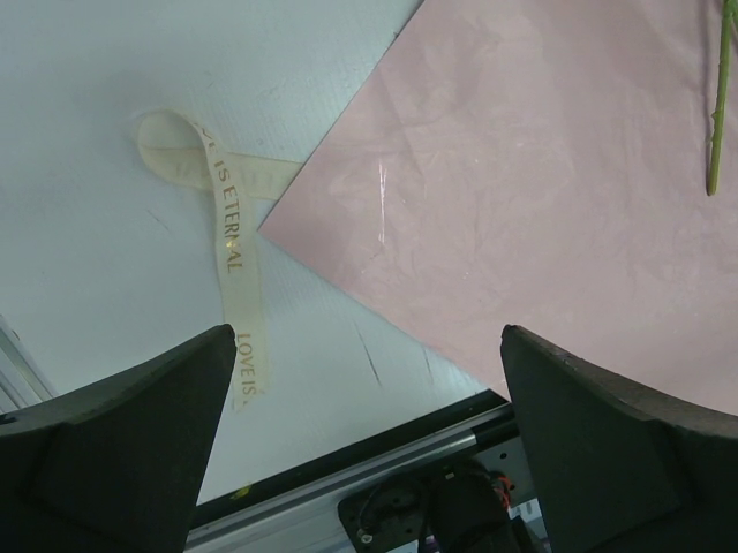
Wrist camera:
What's the distance from my viewpoint to the point at (306,463)?
About 36.8 cm.

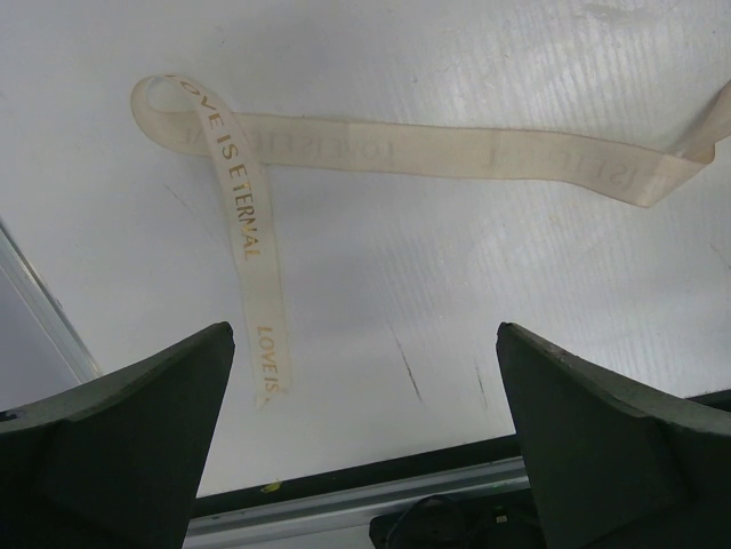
What's the distance from my viewpoint to the point at (573,357)?
About 10.9 cm.

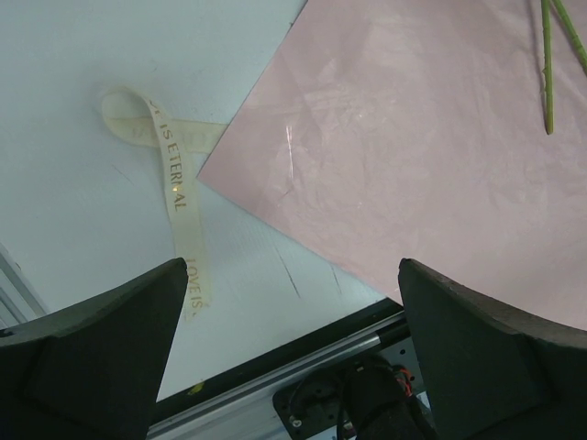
What's the distance from my viewpoint to the point at (98,237)?
About 30.5 cm.

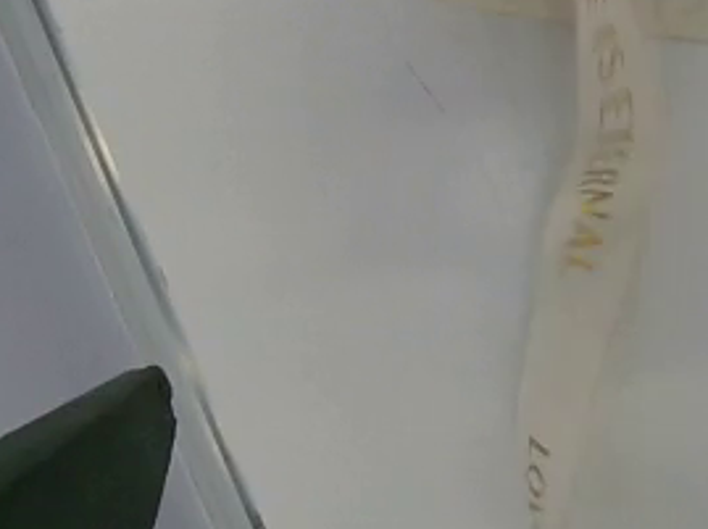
What's the distance from my viewpoint to the point at (177,167)?
About 32.7 cm.

